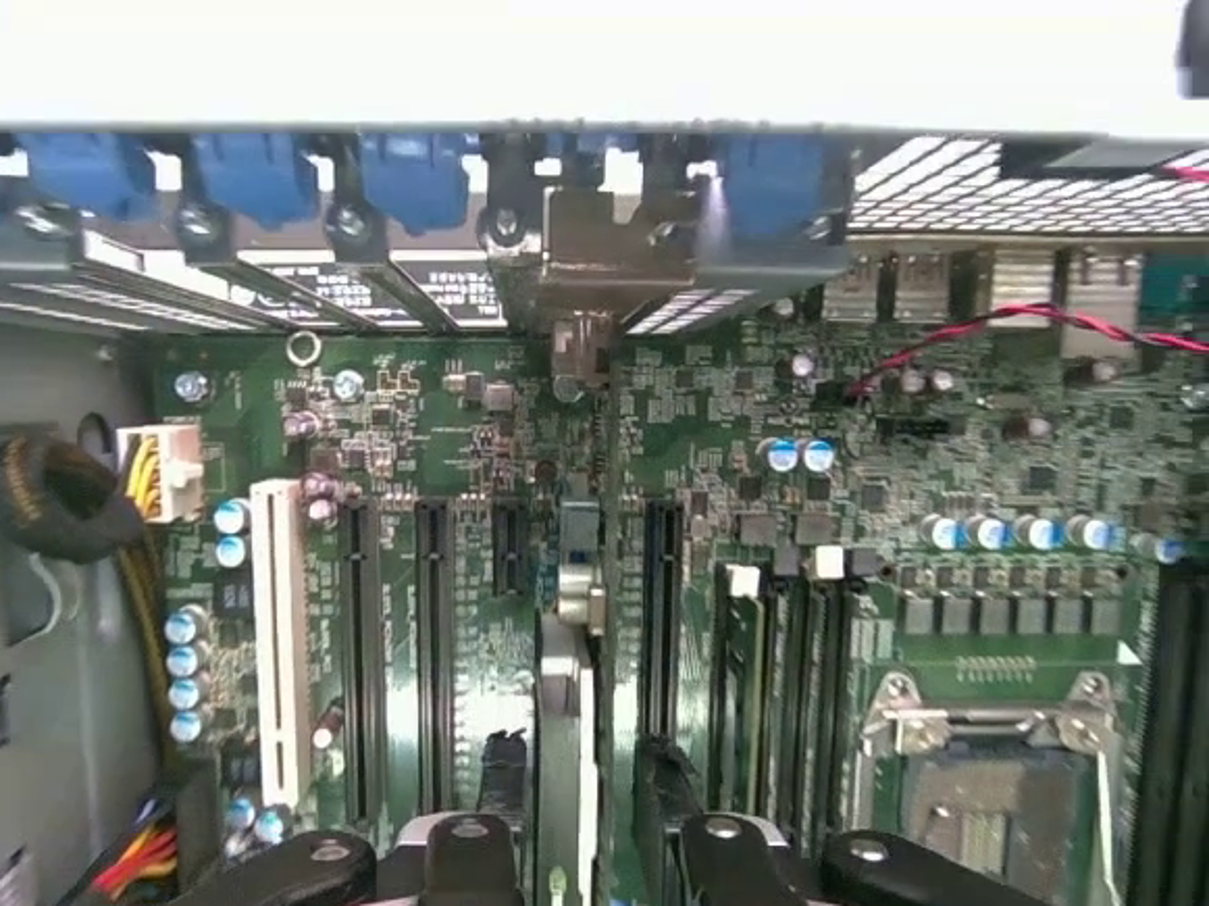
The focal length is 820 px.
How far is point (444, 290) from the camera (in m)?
0.147
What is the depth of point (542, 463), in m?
0.219
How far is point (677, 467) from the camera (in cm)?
22.0
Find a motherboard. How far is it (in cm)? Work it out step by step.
Location: (462, 573)
Opposite edges: (174, 685), (1156, 592)
Apparent span = sqrt((1156 - 174)^2 + (685 - 592)^2) = 986 px
Physical span: about 27.0 cm
Distance = focal length * physical span / apparent span = 820 * 27.0 / 986 = 22.5 cm
